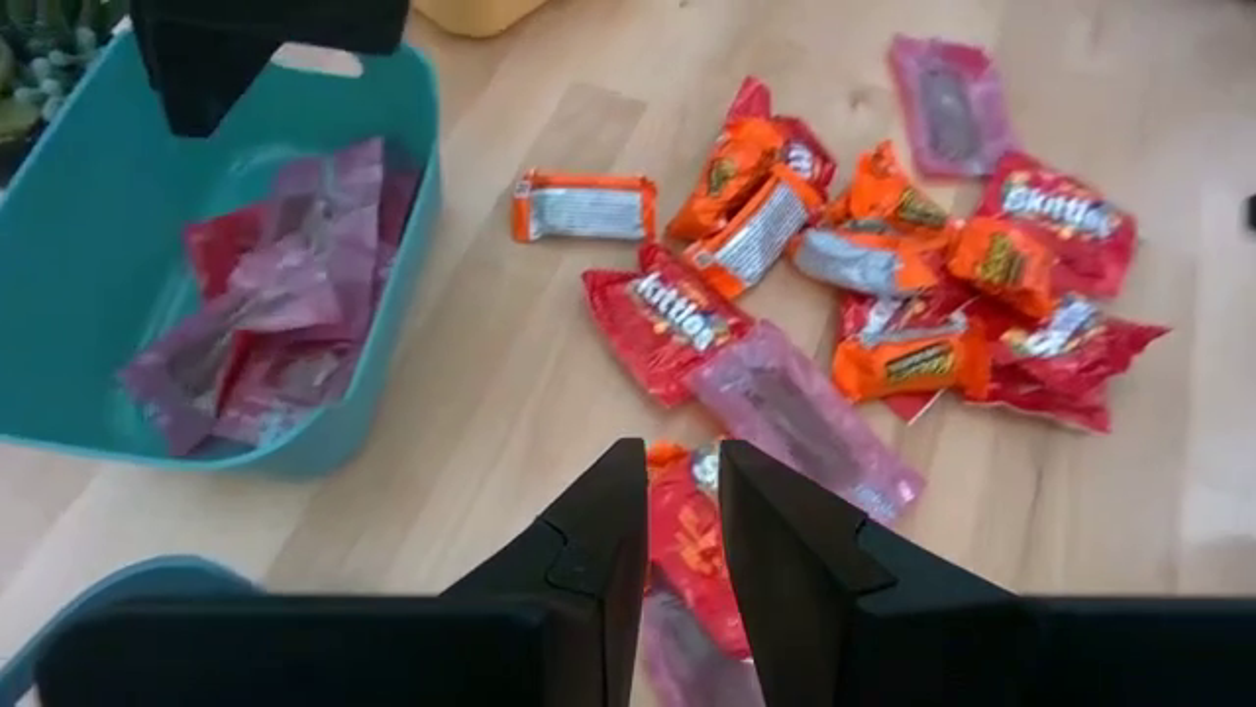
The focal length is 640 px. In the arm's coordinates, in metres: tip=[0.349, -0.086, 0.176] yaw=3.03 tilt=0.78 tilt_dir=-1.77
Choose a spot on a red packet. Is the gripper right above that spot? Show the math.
Red packet: pixel (685, 541)
Where the gripper would land: (624, 576)
Gap right in the picture: about 0.025 m
Gap up in the picture: about 0.013 m
Picture right, in the arm's axes = (cos(yaw), sin(yaw)) = (cos(3.03), sin(3.03)) = (-0.994, 0.111)
Picture up, in the arm's axes = (-sin(yaw), cos(yaw)) = (-0.111, -0.994)
Move = gap right * picture right + gap up * picture up = 0.025 * (-0.994, 0.111) + 0.013 * (-0.111, -0.994) = (-0.026, -0.010) m
Goal = tip + move = (0.349, -0.086) + (-0.026, -0.010) = (0.323, -0.096) m
Length of the move = sqrt((-0.026)^2 + (-0.010)^2) = 0.028 m
Lined up (within 0.02 m)? 0.028 >= 0.02, so no
